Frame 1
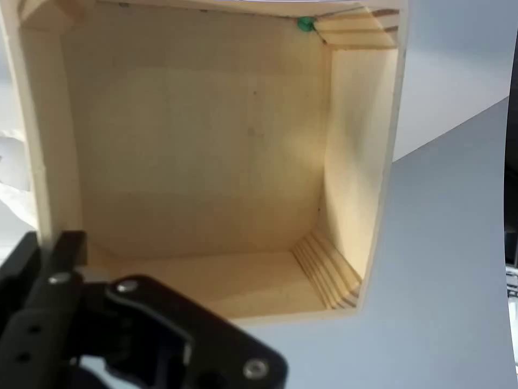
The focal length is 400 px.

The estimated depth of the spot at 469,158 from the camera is fifty-eight centimetres.
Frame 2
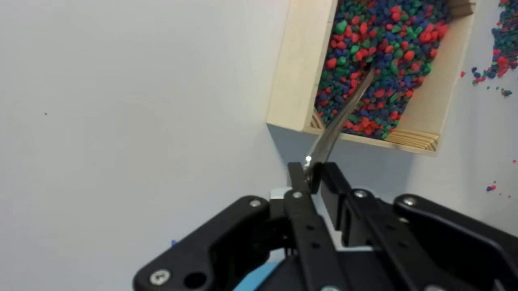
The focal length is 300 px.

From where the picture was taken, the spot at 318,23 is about nineteen centimetres away.
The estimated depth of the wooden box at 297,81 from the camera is twenty-one centimetres.
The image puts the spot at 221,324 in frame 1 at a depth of ten centimetres.
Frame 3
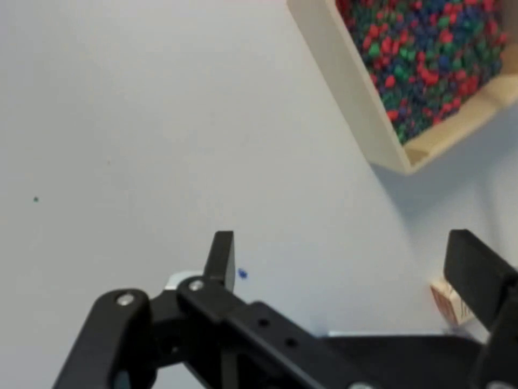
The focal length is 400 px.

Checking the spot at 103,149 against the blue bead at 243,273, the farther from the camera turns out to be the blue bead at 243,273.
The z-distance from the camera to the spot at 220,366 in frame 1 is nine centimetres.
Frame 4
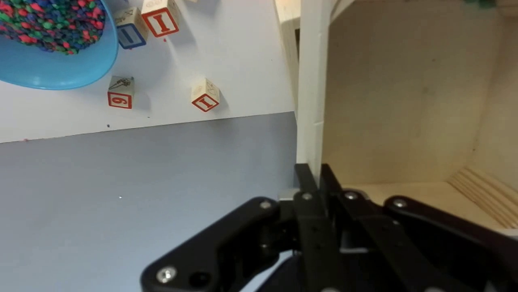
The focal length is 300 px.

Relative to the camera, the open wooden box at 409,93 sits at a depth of twenty-six centimetres.
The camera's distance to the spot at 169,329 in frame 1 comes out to eleven centimetres.
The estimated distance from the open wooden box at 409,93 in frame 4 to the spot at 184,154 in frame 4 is thirty-four centimetres.
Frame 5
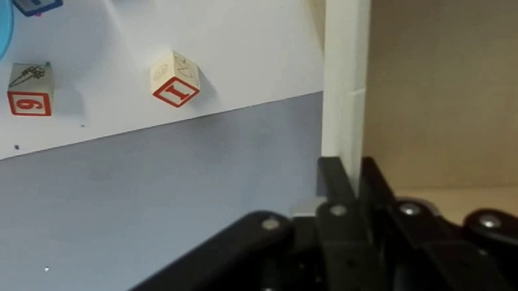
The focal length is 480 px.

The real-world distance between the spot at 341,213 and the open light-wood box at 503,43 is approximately sixteen centimetres.
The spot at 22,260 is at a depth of forty-two centimetres.
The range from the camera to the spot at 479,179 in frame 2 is thirty-seven centimetres.
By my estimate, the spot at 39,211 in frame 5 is forty-five centimetres from the camera.
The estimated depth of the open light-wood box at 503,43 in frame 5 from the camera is twenty-three centimetres.
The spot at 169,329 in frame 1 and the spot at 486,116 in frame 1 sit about fifty centimetres from each other.
